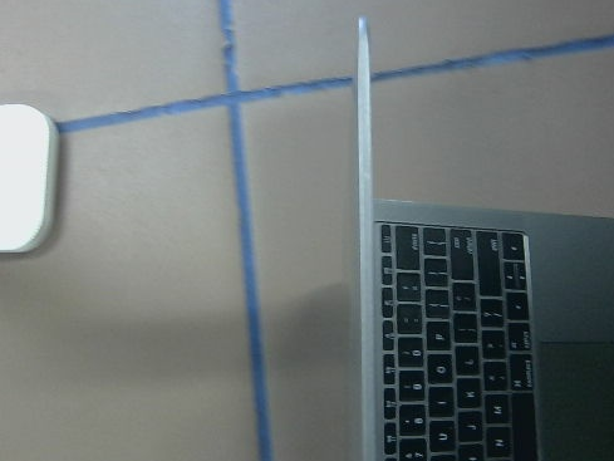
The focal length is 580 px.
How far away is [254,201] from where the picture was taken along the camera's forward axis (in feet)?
1.484

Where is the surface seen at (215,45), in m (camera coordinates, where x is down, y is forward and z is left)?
(-0.152, 0.484, 0.075)

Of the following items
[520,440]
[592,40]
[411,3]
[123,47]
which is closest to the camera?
[520,440]

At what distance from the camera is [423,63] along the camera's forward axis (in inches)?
17.78

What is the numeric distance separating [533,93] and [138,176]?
0.313m

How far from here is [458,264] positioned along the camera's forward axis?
1.194 feet

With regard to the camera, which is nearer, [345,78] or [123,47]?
[345,78]

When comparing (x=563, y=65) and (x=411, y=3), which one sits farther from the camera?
(x=411, y=3)

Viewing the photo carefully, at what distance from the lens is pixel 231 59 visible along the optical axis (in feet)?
1.572

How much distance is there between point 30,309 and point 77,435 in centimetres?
10.6

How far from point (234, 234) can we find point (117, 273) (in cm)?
9.9

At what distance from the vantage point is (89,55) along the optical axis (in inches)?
19.81

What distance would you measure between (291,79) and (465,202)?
0.167 meters

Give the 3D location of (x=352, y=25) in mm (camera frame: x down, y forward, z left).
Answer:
(-164, 467, -36)

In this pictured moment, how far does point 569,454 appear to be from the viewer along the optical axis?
0.353 metres

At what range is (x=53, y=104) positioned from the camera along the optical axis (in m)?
0.501

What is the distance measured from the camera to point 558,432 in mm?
355

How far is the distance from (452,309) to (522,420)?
7.9 cm

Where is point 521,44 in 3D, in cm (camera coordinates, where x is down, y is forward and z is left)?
(-14.2, 44.1, -16.3)

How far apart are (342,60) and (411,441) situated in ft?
0.945

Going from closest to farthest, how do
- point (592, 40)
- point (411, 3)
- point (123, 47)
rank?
point (592, 40) < point (411, 3) < point (123, 47)

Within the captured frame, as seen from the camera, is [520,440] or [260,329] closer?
[520,440]

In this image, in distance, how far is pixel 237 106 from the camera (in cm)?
46.7
